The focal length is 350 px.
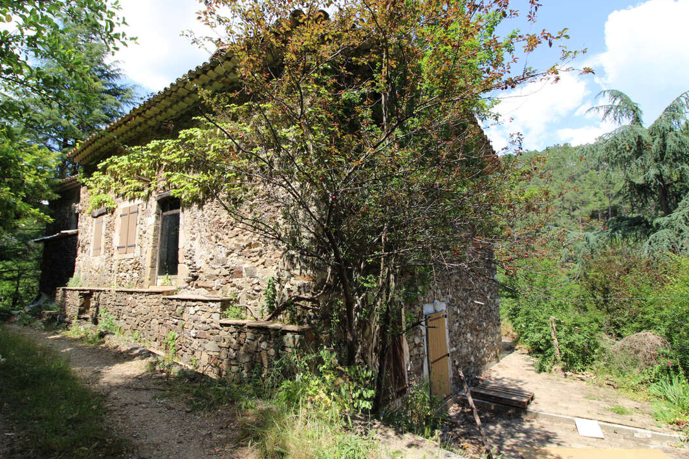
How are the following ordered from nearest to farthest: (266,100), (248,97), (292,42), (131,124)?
(292,42) < (266,100) < (248,97) < (131,124)

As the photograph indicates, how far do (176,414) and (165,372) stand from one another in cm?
149

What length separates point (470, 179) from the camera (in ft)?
13.9

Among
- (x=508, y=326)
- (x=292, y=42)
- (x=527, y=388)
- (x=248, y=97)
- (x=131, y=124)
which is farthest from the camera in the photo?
(x=508, y=326)

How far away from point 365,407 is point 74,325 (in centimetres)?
747

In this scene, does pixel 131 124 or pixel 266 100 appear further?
pixel 131 124

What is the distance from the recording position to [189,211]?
6232mm

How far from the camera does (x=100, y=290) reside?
26.0ft

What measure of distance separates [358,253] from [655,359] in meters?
8.24

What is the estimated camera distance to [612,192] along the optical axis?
2826 centimetres

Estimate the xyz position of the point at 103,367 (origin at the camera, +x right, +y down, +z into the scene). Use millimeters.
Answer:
(-3817, 2184, 5431)

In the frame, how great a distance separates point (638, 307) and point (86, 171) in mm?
15428

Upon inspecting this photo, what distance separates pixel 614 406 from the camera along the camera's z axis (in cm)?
729

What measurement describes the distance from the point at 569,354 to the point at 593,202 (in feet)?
115

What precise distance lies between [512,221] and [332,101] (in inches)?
115

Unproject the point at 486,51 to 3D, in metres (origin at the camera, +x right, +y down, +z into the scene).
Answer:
(1.62, -2.03, 3.98)

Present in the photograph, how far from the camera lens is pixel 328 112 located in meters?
4.24

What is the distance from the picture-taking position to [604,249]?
1233 cm

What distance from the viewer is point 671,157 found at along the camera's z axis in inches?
457

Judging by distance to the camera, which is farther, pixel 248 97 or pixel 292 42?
pixel 248 97

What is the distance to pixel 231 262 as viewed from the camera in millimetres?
5391

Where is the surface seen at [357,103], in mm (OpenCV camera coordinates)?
(178, -1790, 4930)

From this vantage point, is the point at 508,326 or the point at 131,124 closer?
the point at 131,124
